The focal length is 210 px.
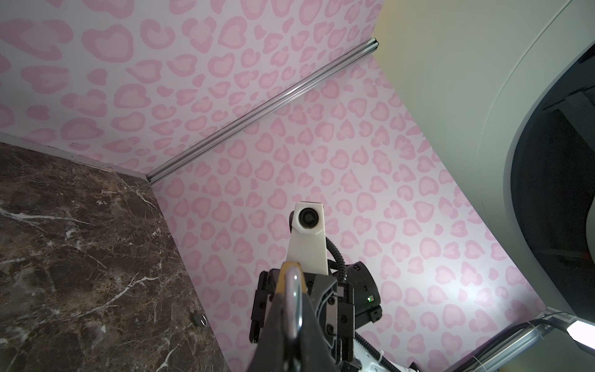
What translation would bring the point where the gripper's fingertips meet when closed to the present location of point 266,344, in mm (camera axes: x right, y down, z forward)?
(-6, -5, -29)

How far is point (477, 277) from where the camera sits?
0.690 meters

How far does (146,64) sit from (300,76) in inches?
18.85

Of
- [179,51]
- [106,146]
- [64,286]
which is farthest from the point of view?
[106,146]

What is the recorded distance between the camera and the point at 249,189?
0.760 metres

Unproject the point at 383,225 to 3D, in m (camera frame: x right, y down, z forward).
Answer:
(0.330, 0.131, 0.729)

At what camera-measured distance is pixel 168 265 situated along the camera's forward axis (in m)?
0.586

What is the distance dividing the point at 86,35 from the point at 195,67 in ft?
0.628

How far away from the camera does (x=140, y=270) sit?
0.491 m

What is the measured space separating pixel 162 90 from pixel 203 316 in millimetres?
585

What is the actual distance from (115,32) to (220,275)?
654mm

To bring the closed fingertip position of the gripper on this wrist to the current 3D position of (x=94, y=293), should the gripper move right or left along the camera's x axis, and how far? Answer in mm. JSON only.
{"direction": "left", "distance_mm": 348}

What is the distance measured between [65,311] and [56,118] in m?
0.340

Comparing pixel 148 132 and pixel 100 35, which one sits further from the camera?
pixel 148 132

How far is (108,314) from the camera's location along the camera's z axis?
0.377 meters

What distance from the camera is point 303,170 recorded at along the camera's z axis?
0.760 m

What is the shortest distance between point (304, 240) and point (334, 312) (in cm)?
7.1

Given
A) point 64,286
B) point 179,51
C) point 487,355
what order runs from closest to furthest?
point 64,286 → point 179,51 → point 487,355

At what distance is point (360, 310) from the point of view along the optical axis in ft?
0.882

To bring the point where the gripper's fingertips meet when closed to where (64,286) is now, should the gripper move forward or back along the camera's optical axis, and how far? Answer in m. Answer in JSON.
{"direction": "forward", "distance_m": 0.242}

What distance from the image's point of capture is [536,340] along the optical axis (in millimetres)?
622

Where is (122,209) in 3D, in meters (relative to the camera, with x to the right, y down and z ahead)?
(-0.428, 0.056, 0.536)

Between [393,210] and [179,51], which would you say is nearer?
[179,51]

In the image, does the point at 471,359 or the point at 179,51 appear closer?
the point at 179,51

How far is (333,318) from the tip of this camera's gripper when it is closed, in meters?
0.123

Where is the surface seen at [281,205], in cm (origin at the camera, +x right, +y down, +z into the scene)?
(-2.9, 6.5, 74.9)

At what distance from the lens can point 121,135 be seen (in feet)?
1.756
